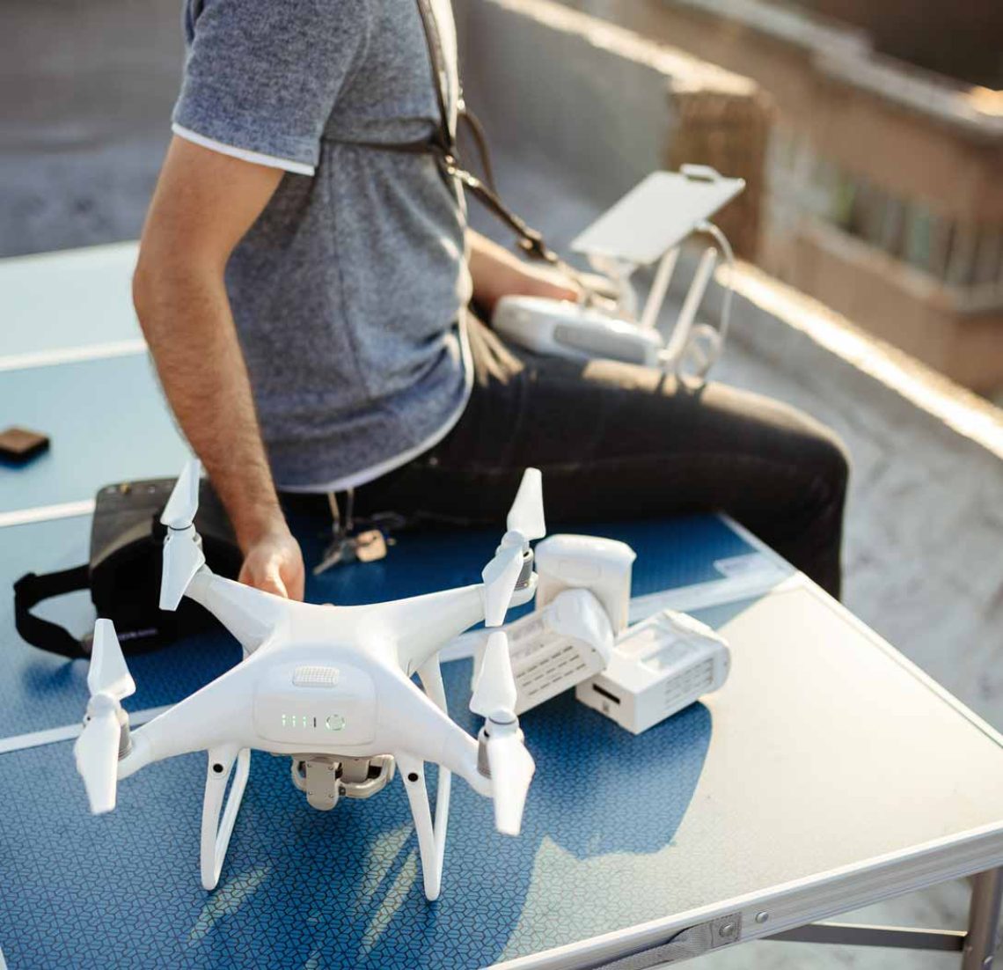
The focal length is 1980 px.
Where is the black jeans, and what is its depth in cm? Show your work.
Location: (627, 454)
Opposite edges: (362, 487), (844, 479)
Size in pixels = √((844 − 362)² + (487 − 479)²) = 482 px
Actual size ≈ 41.1 cm
Distance from the camera = focal length × actual size / size in pixels = 1980 × 41.1 / 482 = 168.8 cm
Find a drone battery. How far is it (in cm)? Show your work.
Location: (657, 670)
Opposite edges: (589, 706), (719, 638)
Size in pixels = √((719 − 589)² + (706 − 638)²) = 147 px
Actual size ≈ 10.8 cm
Distance from the camera = focal length × actual size / size in pixels = 1980 × 10.8 / 147 = 145.5 cm
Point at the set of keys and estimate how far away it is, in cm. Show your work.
Location: (350, 539)
Opposite edges: (332, 491), (357, 562)
Size in pixels = √((357 − 332)² + (562 − 491)²) = 75 px
Actual size ≈ 6.2 cm
Distance from the camera = focal length × actual size / size in pixels = 1980 × 6.2 / 75 = 163.7 cm
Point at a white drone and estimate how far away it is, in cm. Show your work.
Location: (327, 694)
Opposite edges: (86, 713), (511, 677)
Size in pixels = √((511 − 86)² + (713 − 677)²) = 427 px
Actual size ≈ 25.7 cm
Distance from the camera = focal length × actual size / size in pixels = 1980 × 25.7 / 427 = 119.2 cm
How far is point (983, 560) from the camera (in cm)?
217.9
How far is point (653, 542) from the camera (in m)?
1.697
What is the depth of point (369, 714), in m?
1.182
